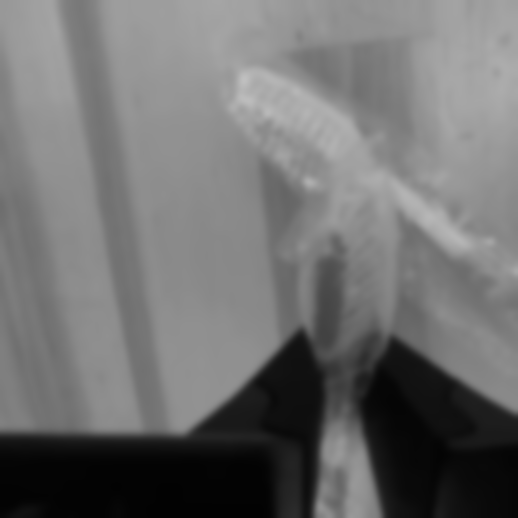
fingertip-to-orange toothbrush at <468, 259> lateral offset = 1.3 inches right
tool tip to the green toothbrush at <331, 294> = 1.0 inches
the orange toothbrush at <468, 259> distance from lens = 4.6 inches
